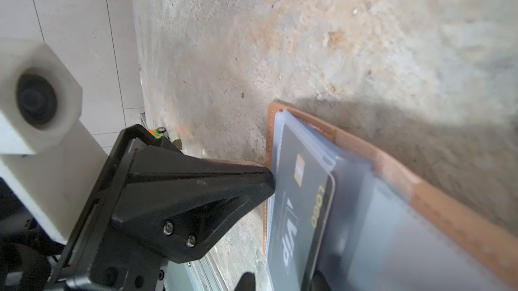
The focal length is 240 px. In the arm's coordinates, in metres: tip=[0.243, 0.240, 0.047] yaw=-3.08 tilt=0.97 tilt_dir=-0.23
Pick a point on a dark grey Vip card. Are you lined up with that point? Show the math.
Dark grey Vip card: at (304, 181)
Spot straight below the gripper: (310, 266)
Gap right in the image ≈ -0.010 m
Gap up in the image ≈ 0.032 m
Image right, in the arm's axes = (cos(yaw), sin(yaw)) = (cos(-3.08), sin(-3.08)) = (-0.998, -0.062)
Image up, in the arm's axes = (-sin(yaw), cos(yaw)) = (0.062, -0.998)
Move = gap right × image right + gap up × image up = -0.010 × (-0.998, -0.062) + 0.032 × (0.062, -0.998) = (0.012, -0.031) m
New position = tip + move = (0.243, 0.240) + (0.012, -0.031) = (0.255, 0.209) m
Distance to move = √(0.012² + (-0.031)²) = 0.033 m
Lined up (within 0.02 m)? 0.033 ≥ 0.02, so no
